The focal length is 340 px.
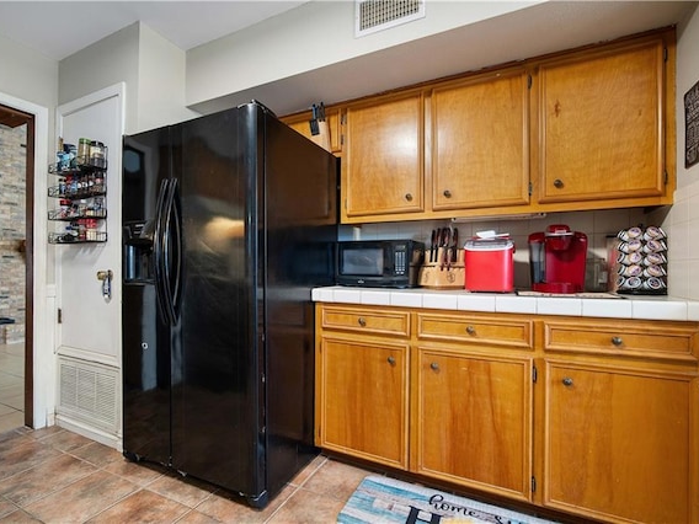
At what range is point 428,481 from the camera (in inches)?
70.0

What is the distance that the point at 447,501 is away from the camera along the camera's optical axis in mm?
1669

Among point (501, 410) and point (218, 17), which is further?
point (218, 17)

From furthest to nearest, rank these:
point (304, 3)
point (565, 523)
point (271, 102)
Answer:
point (271, 102)
point (304, 3)
point (565, 523)

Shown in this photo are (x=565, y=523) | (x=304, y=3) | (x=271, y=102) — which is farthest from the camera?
(x=271, y=102)

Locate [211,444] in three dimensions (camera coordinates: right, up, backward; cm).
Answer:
(-68, -90, -165)

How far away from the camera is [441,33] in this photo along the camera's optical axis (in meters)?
1.64

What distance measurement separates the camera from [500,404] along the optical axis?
1.60 metres

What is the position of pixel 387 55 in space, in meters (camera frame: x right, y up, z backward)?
(0.20, 1.09, -1.81)

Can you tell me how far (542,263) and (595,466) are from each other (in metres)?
0.93

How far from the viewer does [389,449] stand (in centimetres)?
182

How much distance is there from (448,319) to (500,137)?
3.44ft

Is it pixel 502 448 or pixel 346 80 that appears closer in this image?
pixel 502 448

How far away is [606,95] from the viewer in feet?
5.61

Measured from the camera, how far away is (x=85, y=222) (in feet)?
7.10

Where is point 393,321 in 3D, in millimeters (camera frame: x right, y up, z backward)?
(230, -318, -1825)

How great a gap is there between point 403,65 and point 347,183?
0.75m

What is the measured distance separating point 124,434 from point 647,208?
316cm

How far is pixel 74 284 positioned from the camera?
2.28m

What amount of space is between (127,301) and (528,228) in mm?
2413

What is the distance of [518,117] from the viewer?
1.87m

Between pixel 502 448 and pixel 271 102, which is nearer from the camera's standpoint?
pixel 502 448

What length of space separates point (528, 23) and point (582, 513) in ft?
7.06
